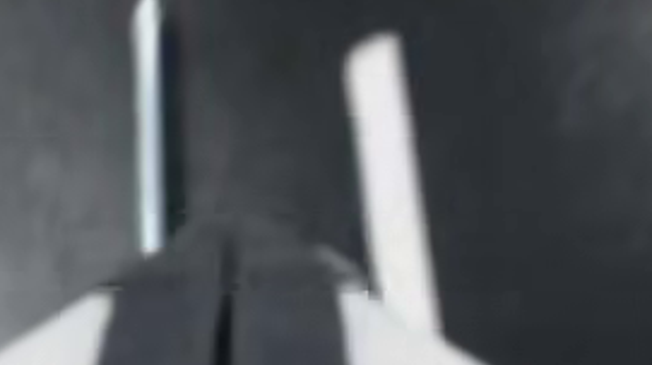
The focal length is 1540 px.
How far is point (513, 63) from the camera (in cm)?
31.9
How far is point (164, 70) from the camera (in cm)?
32.9
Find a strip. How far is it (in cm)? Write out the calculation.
Position in the image: (383, 169)
Endpoints: (358, 191), (420, 183)
Size in pixels = sqrt((420 - 358)**2 + (191 - 183)**2) = 63 px
True size ~ 1.3 cm
Distance = focal length * true size / size in pixels = 1540 * 1.3 / 63 = 31.8 cm
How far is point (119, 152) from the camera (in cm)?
32.6
